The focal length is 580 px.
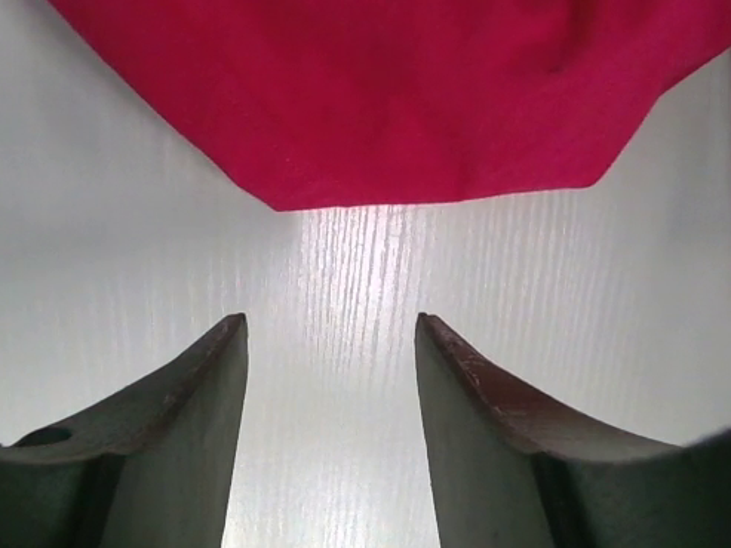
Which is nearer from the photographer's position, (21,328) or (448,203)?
(21,328)

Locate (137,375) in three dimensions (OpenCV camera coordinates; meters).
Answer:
(-0.073, 0.032, 0.182)

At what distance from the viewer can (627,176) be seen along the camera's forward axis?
227 mm

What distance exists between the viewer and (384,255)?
0.657ft

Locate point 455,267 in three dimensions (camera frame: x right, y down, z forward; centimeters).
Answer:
(3.2, -0.3, 21.2)

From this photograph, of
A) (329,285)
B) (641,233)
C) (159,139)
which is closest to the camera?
(159,139)

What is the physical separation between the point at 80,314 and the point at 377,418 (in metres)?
0.11

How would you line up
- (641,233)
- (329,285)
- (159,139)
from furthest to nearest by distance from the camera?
(641,233), (329,285), (159,139)

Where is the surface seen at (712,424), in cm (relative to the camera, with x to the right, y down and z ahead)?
(17.2, 7.4, 29.8)

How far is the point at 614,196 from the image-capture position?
0.747ft

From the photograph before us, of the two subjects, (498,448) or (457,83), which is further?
(457,83)

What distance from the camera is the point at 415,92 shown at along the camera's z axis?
0.18 meters

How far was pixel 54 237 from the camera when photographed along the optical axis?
160 mm

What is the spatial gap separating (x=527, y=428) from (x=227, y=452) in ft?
0.23

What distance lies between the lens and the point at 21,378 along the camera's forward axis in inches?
6.68

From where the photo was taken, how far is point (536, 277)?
227 mm

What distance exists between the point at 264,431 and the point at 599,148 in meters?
0.15

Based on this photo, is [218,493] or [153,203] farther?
[153,203]

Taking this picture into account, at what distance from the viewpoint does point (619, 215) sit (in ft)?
0.76

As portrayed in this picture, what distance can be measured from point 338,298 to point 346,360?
25 mm

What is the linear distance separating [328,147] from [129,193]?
0.196ft

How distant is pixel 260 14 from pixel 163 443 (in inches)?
4.87

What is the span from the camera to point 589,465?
52 mm
